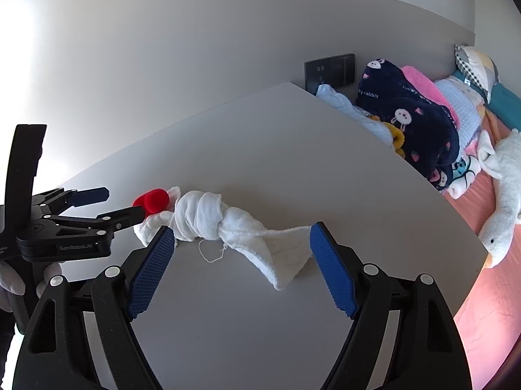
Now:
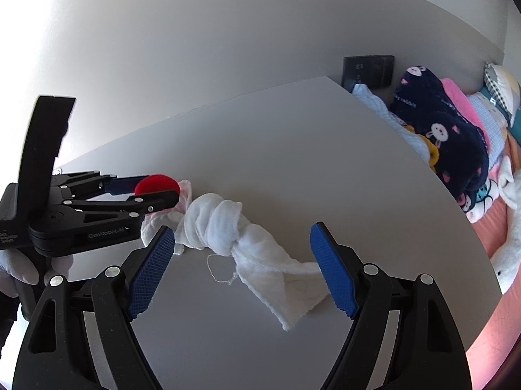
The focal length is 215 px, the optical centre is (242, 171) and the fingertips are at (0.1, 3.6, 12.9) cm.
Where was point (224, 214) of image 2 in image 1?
[207, 202]
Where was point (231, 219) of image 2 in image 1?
[214, 205]
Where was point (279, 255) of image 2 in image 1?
[258, 226]
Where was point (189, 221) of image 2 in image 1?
[179, 214]
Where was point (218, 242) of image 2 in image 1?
[207, 225]
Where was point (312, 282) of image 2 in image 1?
[291, 250]
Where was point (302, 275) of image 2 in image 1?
[279, 238]
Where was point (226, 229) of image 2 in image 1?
[212, 213]
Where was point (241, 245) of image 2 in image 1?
[226, 224]
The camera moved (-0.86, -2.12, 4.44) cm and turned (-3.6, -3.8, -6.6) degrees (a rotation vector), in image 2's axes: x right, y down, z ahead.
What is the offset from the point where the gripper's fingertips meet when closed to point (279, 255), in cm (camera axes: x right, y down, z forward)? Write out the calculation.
Same point in image 1: (258, 226)
Lens distortion: too large to triangulate
Depth ~ 13.9 cm
Right of the camera ~ 2.6 cm
Down from the camera ~ 5.8 cm
Offset = (right, down, depth) - fingertips = (2.6, 5.8, 13.9) - (0.1, 3.6, 12.9) = (2.5, 2.2, 1.0) cm
Between the fingers? no
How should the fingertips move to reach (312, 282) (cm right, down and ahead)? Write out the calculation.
Same point in image 1: (291, 250)
Lens distortion: too large to triangulate
Depth ~ 14.5 cm
Right of the camera ~ 5.5 cm
Down from the camera ~ 8.6 cm
Offset = (right, down, depth) - fingertips = (5.5, 8.6, 14.5) - (0.1, 3.6, 12.9) = (5.4, 5.0, 1.6) cm
Between the fingers? no
